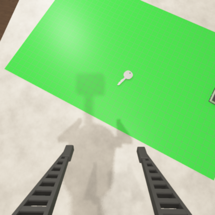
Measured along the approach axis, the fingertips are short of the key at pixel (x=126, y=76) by 11.1 inches.
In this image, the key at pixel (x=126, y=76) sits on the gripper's right.
